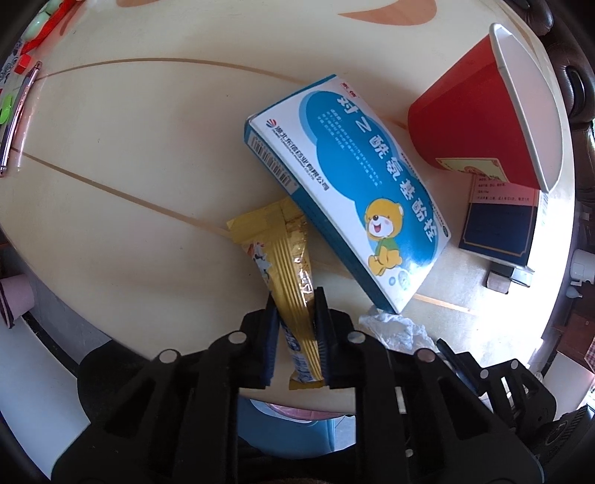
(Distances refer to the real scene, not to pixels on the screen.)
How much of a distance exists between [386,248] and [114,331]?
20.0 centimetres

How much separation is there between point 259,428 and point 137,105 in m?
0.619

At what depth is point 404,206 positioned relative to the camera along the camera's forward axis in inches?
3.98

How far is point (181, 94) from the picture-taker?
110 mm

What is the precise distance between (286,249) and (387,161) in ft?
0.209

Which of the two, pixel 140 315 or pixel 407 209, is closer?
pixel 407 209

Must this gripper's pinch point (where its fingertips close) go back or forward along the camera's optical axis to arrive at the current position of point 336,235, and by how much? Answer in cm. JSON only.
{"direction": "back", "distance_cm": 3.6}

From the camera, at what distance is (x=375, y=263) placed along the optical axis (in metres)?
0.096

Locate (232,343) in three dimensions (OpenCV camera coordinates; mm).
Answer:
(-23, 37, 73)

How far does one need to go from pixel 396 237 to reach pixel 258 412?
0.574 m

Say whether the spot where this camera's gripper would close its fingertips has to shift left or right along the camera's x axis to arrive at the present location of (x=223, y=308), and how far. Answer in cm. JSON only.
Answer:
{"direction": "left", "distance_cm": 4.5}

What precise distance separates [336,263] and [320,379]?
7.0cm

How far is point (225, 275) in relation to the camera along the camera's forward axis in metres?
0.127

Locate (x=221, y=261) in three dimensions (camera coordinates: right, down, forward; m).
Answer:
(-0.044, 0.013, 0.125)

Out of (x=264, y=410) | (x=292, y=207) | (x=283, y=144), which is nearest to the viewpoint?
(x=283, y=144)

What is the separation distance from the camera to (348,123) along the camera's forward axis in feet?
0.309

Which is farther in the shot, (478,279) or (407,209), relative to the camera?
(478,279)

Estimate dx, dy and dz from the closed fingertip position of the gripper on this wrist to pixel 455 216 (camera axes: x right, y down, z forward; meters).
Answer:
(0.111, -0.051, 0.002)

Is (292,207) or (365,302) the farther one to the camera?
(365,302)

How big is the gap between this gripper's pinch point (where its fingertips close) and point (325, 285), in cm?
1.8

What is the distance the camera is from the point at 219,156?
11.8 cm

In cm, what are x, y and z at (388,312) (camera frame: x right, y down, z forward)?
(4.6, 3.7, 10.5)

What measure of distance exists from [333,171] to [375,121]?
40 millimetres

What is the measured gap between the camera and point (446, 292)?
139 mm

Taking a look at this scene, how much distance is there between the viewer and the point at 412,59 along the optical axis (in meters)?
0.115

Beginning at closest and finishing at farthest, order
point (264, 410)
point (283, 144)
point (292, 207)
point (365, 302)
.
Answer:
point (283, 144) → point (292, 207) → point (365, 302) → point (264, 410)

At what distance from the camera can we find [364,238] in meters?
0.095
